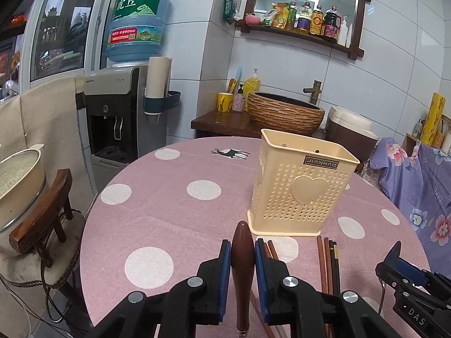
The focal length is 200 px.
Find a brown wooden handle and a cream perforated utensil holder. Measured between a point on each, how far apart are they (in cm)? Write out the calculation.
Brown wooden handle: at (243, 252), depth ≈ 11.8 cm
Cream perforated utensil holder: at (303, 174), depth ≈ 24.9 cm
Difference in the image plane ≈ 10.1 cm
Depth difference = 24.9 - 11.8 = 13.1 cm
Straight-line distance = √(difference in the image plane² + depth difference²) = √(10.1² + 13.1²) = 16.5 cm
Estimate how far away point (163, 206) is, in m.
0.33
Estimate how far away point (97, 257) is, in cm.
21.3
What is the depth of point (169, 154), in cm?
49.5
